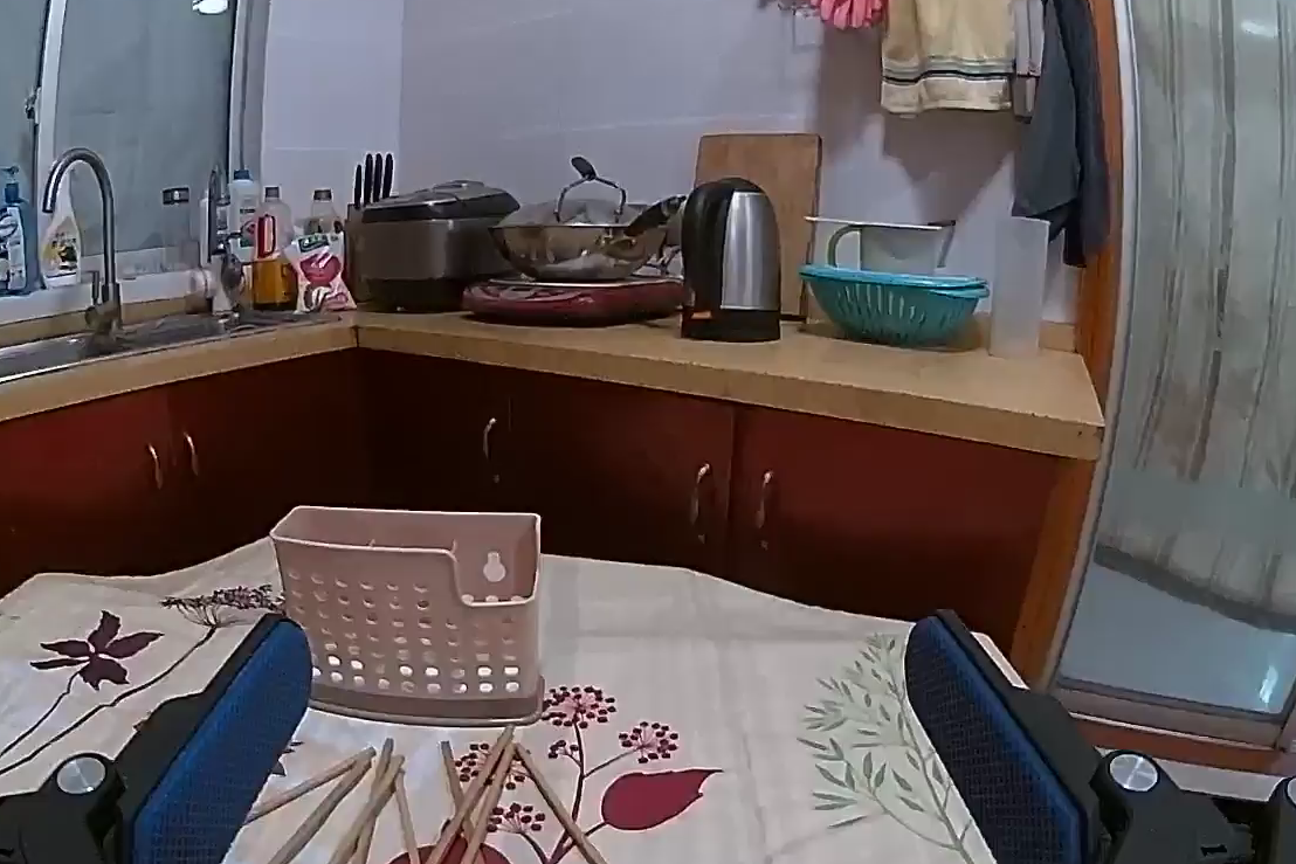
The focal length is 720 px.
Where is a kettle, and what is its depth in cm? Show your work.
Position in the image: (729, 226)
Endpoints: (683, 259), (779, 259)
Apparent span = 779 - 683 = 96 px
True span: about 13.9 cm
Distance = focal length * true span / apparent span = 720 * 13.9 / 96 = 104.2 cm
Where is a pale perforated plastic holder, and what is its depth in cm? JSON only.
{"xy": [418, 612], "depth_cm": 46.2}
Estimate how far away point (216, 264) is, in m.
1.386
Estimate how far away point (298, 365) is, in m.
1.130
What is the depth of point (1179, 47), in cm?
97.2
